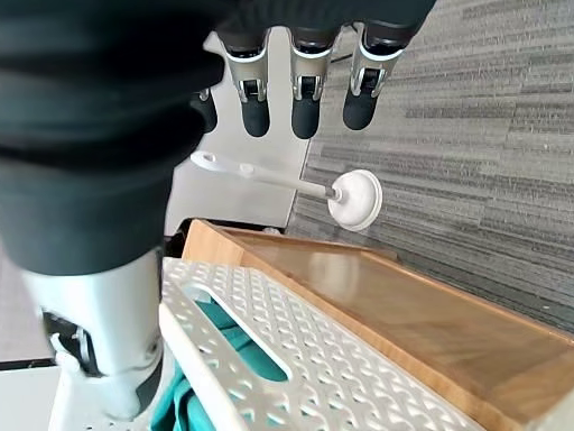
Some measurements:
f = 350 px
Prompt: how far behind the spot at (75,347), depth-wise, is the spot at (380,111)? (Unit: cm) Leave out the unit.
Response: 68.6

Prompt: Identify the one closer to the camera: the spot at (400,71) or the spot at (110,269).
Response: spot at (110,269)

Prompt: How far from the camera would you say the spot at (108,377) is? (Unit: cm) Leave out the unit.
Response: 7.1

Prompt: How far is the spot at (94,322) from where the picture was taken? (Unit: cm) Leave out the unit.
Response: 6.6

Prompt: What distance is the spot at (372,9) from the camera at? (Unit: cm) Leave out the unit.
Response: 8.6

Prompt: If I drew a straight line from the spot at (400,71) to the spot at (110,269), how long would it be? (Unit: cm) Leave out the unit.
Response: 78.1

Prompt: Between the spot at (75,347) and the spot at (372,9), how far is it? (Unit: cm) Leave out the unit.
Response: 9.8

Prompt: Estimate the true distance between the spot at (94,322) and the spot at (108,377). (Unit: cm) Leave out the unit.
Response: 1.4

